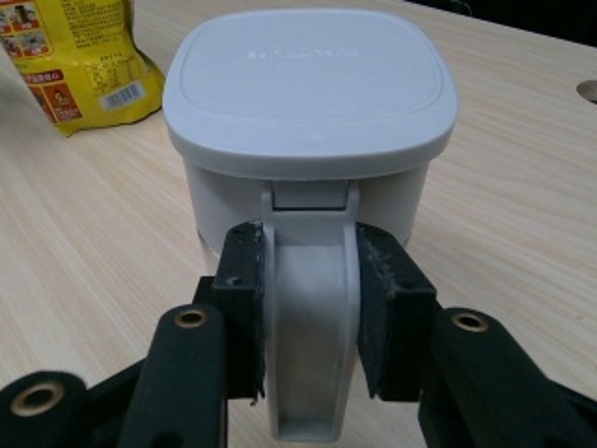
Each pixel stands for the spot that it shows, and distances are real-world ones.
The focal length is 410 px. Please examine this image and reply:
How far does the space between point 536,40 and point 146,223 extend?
1.325 feet

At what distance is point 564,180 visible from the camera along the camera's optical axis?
25.8 cm

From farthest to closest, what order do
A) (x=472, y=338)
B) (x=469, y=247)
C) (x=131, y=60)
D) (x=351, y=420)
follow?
(x=131, y=60), (x=469, y=247), (x=351, y=420), (x=472, y=338)

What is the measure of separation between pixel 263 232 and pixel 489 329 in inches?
1.91

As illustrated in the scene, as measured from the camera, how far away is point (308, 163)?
8.1cm

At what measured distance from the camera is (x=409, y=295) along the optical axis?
0.070 metres

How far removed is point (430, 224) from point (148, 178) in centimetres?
17.3

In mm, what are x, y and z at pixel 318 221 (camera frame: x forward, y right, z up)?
(92, 4, 1)

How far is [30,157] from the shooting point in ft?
0.880

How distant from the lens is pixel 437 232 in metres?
0.226

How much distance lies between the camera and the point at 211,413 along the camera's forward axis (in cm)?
4.8

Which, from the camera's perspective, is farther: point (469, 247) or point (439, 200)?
point (439, 200)

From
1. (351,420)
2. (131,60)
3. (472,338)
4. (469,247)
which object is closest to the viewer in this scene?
(472,338)

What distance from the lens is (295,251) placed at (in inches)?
3.64

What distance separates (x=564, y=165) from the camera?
269mm

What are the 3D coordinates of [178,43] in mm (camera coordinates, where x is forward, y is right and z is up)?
(403, -123, 184)

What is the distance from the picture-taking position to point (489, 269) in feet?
0.686

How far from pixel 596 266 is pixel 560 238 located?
0.067 ft

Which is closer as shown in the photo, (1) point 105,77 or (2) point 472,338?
(2) point 472,338

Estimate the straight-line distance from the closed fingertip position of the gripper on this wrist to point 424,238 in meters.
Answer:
0.129

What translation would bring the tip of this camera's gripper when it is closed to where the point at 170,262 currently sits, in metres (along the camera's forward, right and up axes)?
(0.094, -0.066, -0.014)

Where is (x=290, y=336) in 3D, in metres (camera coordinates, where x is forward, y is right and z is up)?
(0.089, -0.002, -0.025)

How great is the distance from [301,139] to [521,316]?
159 millimetres

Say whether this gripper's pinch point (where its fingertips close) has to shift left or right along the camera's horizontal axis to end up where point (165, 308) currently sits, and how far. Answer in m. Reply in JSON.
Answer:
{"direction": "left", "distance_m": 0.063}

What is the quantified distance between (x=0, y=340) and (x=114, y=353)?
0.055 m

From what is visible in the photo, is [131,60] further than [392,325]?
Yes

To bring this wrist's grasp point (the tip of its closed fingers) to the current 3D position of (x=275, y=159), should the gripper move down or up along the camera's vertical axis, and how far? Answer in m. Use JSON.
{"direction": "up", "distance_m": 0.019}
